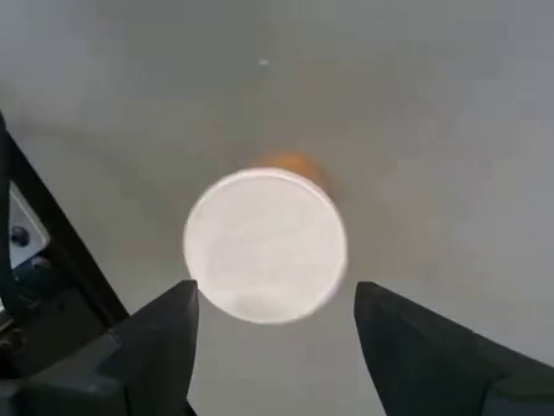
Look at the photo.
(1) Which vertical adjustment, up or down in the camera picture, aims the jaws straight at the white cap?
Solution: Up.
